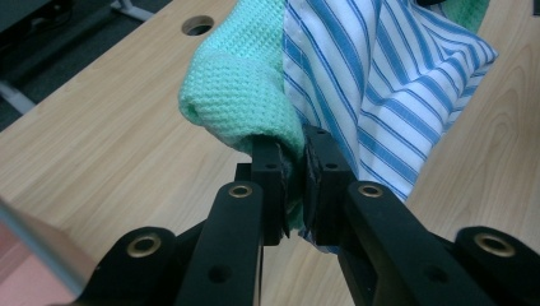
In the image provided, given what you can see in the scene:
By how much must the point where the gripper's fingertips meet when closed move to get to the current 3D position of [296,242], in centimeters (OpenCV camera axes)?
(1.2, 7.4, 12.4)

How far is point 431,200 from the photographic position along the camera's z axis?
241 millimetres

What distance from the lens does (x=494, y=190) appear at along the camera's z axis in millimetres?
241

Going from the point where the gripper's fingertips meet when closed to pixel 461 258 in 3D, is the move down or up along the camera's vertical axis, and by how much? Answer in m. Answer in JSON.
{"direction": "down", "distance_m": 0.019}

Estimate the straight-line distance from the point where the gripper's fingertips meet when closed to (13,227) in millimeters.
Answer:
185

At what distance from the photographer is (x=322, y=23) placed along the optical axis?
95mm

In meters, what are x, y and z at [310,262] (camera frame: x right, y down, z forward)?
(0.033, 0.089, 0.226)

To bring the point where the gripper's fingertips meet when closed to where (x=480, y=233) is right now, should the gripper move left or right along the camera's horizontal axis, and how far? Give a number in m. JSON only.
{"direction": "right", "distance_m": 0.035}

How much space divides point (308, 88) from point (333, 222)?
0.048 m

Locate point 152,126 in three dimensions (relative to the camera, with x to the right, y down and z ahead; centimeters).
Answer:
(-13.6, -3.0, 31.8)

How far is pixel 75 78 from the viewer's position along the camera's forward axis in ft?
1.239

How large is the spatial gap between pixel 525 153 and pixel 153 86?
408 millimetres

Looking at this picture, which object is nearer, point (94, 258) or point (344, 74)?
point (344, 74)

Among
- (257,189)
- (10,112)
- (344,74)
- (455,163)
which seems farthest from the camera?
(10,112)

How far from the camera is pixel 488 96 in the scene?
0.293 m

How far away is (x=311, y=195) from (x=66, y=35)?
211.6 cm

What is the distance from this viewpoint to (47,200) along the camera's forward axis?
0.921 feet

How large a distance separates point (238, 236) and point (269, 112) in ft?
0.138

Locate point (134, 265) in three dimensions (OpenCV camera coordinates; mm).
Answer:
(-26, 22, 53)

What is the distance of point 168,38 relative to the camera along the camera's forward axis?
1.319 feet

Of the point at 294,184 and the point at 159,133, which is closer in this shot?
the point at 294,184

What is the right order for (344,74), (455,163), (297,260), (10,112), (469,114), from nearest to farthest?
(344,74)
(297,260)
(455,163)
(469,114)
(10,112)

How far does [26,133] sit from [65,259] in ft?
0.816

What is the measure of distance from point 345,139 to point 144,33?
0.419 metres

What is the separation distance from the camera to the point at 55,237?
0.218 metres

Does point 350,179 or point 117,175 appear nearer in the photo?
point 350,179

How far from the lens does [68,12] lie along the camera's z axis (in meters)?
1.769
